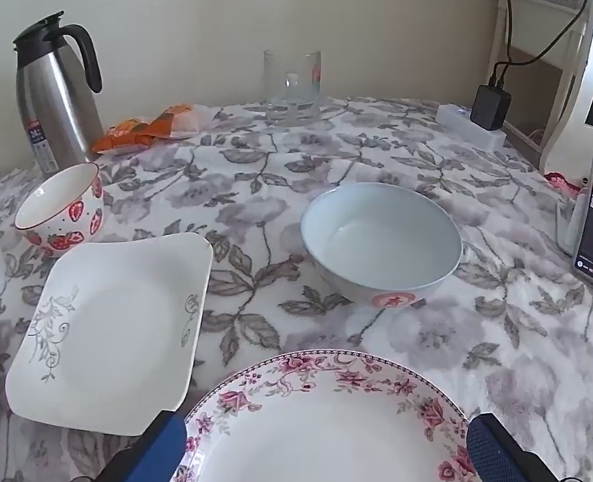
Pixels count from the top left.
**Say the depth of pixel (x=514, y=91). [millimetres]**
582 mm

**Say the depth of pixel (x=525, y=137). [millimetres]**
488 mm

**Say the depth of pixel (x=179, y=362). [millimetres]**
194 mm

